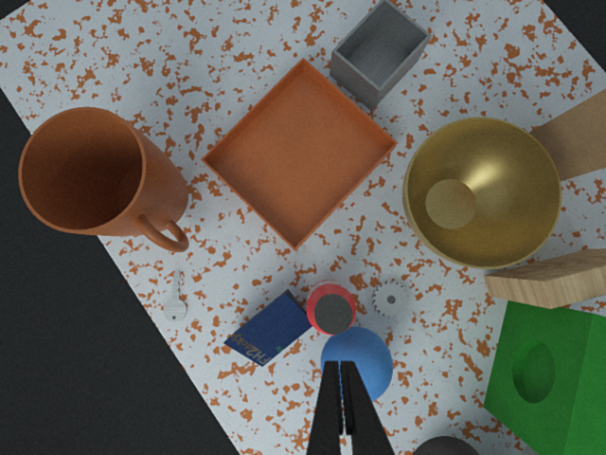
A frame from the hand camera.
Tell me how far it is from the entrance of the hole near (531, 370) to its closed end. approx. 1.0 cm
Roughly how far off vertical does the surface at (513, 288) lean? approx. 0°
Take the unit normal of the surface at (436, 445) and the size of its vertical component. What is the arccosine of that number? approx. 90°
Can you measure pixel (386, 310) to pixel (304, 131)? approx. 20.9 cm
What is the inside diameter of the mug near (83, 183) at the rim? approx. 9.3 cm
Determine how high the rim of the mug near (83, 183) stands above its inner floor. approx. 10.9 cm
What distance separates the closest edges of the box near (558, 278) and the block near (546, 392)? approx. 0.6 cm
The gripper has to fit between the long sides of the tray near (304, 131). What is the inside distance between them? approx. 13.1 cm
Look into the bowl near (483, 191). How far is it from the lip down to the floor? approx. 6.6 cm
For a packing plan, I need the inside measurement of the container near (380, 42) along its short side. approx. 5.7 cm
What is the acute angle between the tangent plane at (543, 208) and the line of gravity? approx. 13°
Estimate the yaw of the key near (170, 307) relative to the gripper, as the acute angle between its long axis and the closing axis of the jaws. approx. 79°
